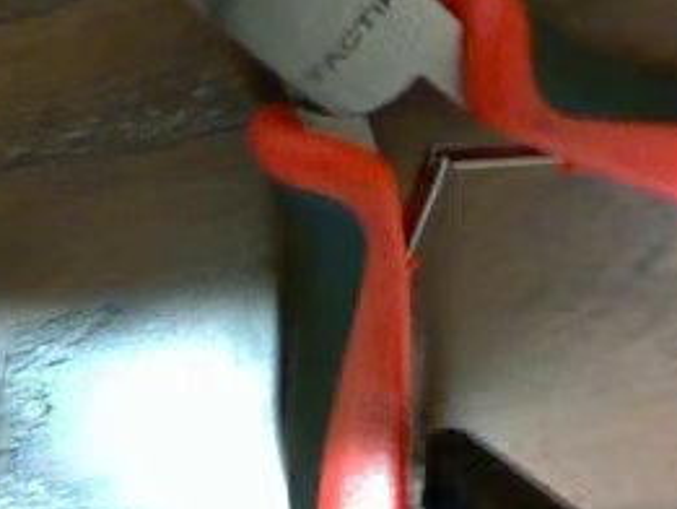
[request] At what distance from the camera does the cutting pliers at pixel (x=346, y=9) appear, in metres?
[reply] Roughly 0.069 m from the viewpoint.
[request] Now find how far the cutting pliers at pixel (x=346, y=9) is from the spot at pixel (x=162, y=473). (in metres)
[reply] Roughly 0.057 m in a straight line.
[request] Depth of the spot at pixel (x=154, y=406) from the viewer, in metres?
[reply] Around 0.093 m.
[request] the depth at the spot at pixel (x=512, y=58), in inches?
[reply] Its depth is about 2.8 in.
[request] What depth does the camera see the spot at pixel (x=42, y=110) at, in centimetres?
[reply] Close to 7.5 cm.
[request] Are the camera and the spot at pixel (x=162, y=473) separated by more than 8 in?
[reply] No
